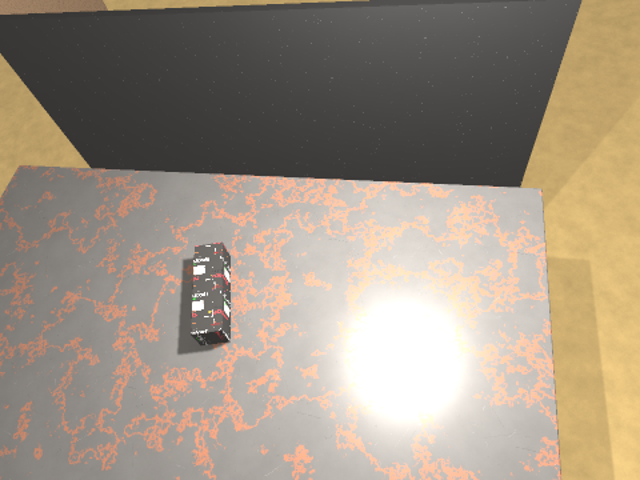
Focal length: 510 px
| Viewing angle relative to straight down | 32 deg |
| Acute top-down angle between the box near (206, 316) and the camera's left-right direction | 85 deg |
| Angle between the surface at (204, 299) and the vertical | 90 deg |
